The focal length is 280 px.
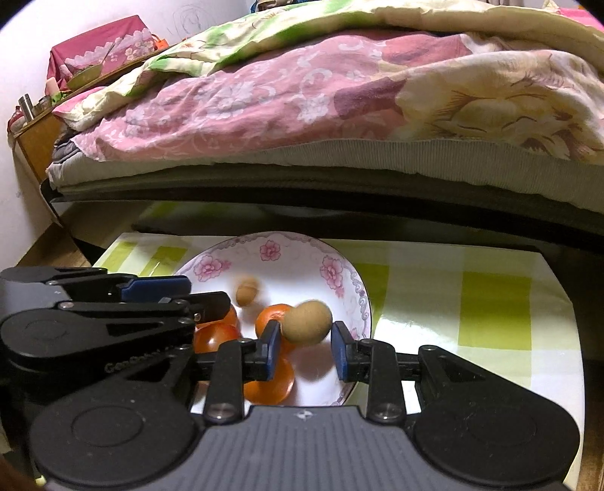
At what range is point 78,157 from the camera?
0.359 metres

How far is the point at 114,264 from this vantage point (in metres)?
0.333

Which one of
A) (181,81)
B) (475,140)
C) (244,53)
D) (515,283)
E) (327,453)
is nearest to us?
(327,453)

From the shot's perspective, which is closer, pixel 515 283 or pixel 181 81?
pixel 515 283

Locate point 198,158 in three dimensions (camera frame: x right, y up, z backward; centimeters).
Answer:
(-9.2, 9.2, -22.5)

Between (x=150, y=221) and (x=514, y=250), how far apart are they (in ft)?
1.365

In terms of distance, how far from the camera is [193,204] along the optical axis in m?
0.284

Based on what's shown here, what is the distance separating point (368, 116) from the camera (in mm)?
136

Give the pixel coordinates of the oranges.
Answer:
(272, 314)

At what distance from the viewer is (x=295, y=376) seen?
168mm

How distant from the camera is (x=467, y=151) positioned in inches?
5.37

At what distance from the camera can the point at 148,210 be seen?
34.0 centimetres

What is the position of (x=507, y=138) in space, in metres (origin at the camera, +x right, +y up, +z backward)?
(0.111, 0.068, -0.113)

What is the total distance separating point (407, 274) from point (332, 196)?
0.267 feet

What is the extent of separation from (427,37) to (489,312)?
19.1 centimetres

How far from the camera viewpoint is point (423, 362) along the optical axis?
0.083m

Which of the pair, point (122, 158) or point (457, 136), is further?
point (122, 158)

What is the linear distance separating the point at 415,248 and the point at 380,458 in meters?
0.172
